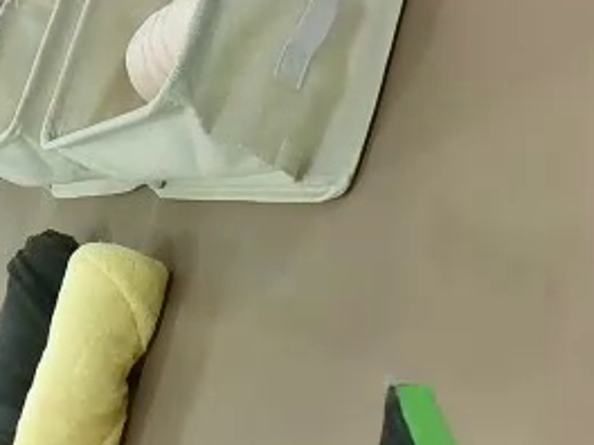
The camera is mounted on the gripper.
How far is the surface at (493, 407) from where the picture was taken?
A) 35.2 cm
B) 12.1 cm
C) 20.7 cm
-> A
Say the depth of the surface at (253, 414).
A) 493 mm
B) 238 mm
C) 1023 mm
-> A
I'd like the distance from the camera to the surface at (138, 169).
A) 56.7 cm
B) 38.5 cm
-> A
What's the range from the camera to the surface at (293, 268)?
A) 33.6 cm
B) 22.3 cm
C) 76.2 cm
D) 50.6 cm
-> D
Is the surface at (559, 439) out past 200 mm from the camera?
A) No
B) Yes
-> B
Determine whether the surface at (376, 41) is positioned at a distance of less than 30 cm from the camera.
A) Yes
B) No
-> B
